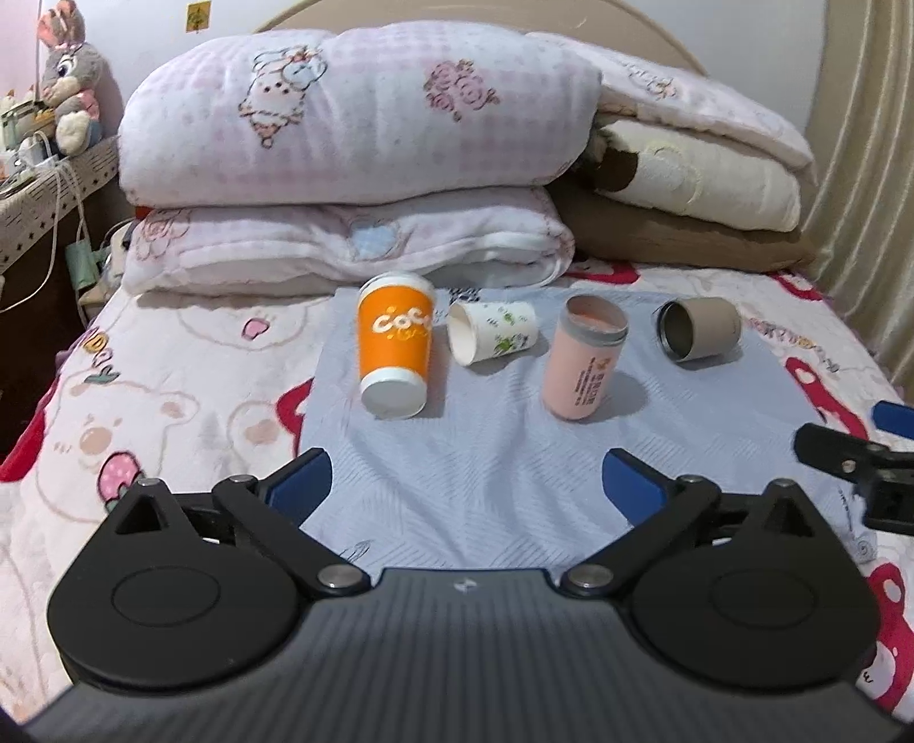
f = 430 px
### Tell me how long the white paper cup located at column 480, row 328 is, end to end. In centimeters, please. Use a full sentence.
The physical length of the white paper cup located at column 480, row 328 comes to roughly 9.8 centimeters.

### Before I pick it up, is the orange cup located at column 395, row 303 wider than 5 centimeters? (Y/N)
Y.

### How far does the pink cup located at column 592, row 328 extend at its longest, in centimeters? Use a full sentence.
Judging from the image, the pink cup located at column 592, row 328 is about 11.7 centimeters long.

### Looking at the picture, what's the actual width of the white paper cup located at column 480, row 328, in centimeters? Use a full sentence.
Width-wise, the white paper cup located at column 480, row 328 comes in at 5.6 centimeters.

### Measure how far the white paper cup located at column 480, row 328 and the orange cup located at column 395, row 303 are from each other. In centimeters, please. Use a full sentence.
A straight line from the white paper cup located at column 480, row 328 to the orange cup located at column 395, row 303 would be 8.7 centimeters long.

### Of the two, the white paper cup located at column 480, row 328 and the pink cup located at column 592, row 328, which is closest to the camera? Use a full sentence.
Of the two, the white paper cup located at column 480, row 328 and the pink cup located at column 592, row 328, the one nearest the camera is the pink cup.

